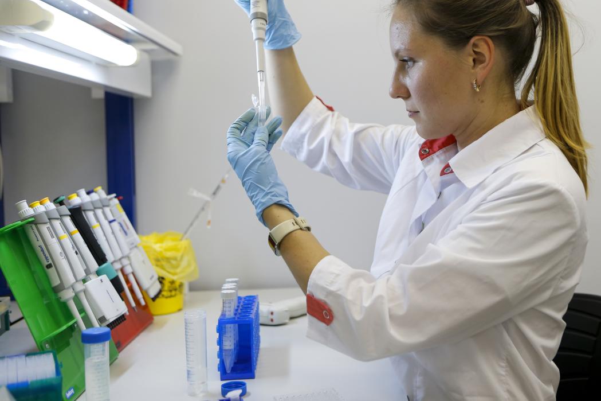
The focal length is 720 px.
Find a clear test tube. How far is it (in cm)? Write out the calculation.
Location: (196, 351)
Endpoints: (194, 308), (197, 395)
Size in pixels = √((197 − 194)² + (395 − 308)²) = 87 px
Physical size ≈ 11.4 cm
Depth = focal length × physical size / size in pixels = 720 × 11.4 / 87 = 94.3 cm
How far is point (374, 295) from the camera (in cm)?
86.7
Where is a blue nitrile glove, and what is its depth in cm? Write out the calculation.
Location: (256, 161)
Endpoints: (244, 114), (265, 225)
Size in pixels = √((265 − 244)² + (225 − 114)²) = 113 px
Physical size ≈ 15.9 cm
Depth = focal length × physical size / size in pixels = 720 × 15.9 / 113 = 101.3 cm
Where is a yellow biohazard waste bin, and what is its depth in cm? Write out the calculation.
Location: (170, 268)
Endpoints: (169, 230), (171, 312)
Size in pixels = √((171 − 169)² + (312 − 230)²) = 82 px
Physical size ≈ 14.5 cm
Depth = focal length × physical size / size in pixels = 720 × 14.5 / 82 = 127.3 cm
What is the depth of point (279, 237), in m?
0.937
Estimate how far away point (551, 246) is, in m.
0.856
